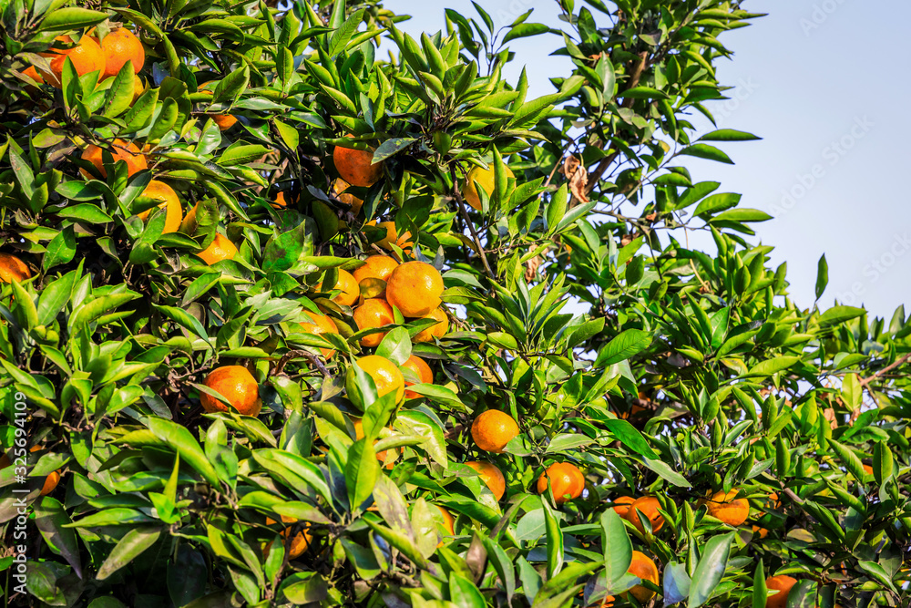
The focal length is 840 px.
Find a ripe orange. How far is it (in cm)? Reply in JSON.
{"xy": [76, 55], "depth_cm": 108.2}
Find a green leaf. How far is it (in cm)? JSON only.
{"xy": [70, 19], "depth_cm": 99.7}
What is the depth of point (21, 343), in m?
0.924
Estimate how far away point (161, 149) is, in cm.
106.8
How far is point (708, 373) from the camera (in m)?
1.403
